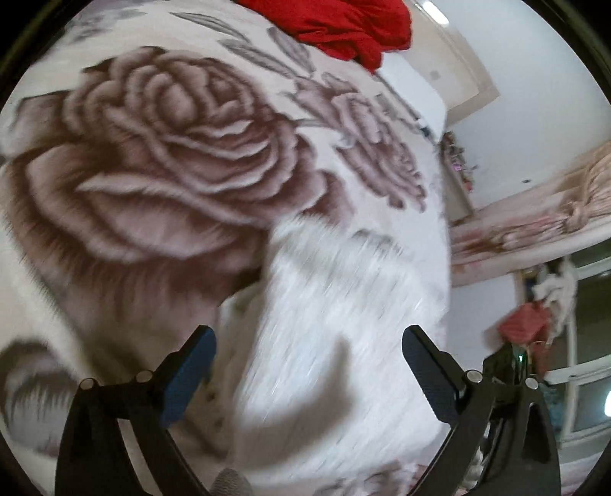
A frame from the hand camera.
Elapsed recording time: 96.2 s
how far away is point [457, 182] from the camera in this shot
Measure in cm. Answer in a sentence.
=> In this image, the depth of point [457, 182] is roughly 116.7 cm.
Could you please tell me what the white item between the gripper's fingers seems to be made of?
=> Soft, fluffy fabric
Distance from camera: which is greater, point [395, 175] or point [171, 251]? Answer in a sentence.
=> In terms of distance to the camera, between point [395, 175] and point [171, 251] the larger belongs to point [395, 175].
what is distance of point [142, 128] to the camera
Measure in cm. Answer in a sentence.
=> The camera is separated from point [142, 128] by 18.5 cm.
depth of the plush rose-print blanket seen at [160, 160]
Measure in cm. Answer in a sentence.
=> The distance from the camera to the plush rose-print blanket seen at [160, 160] comes out to 19.9 cm.
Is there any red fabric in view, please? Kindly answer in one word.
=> Yes
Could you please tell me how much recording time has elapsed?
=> 96.2 seconds
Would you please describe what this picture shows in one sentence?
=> A gripper with two dark fingers is held over a fluffy white cloth lying on a plush blanket with a large rose pattern, with red fabric and pink curtains in the background.
